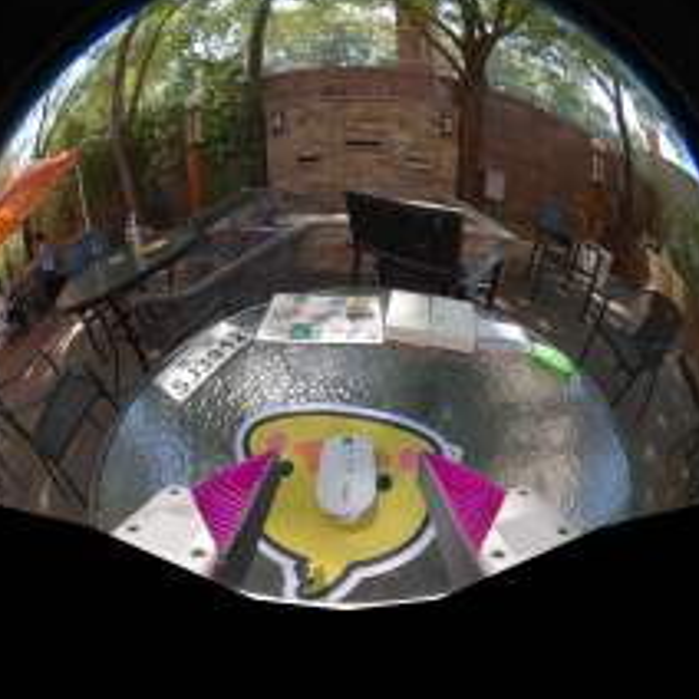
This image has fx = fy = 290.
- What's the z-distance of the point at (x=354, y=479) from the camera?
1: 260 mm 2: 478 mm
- 1
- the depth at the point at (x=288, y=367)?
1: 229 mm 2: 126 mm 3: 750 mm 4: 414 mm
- 4
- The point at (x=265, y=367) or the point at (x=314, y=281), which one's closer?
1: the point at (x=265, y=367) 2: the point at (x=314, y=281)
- 1
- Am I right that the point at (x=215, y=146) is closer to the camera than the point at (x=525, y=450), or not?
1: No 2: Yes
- 1
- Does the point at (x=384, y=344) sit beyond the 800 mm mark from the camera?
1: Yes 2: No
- 2
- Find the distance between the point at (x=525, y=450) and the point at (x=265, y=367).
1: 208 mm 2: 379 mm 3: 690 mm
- 2
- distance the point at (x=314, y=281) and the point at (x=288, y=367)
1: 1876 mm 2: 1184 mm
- 1
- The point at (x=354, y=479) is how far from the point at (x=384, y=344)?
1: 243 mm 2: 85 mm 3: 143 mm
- 1
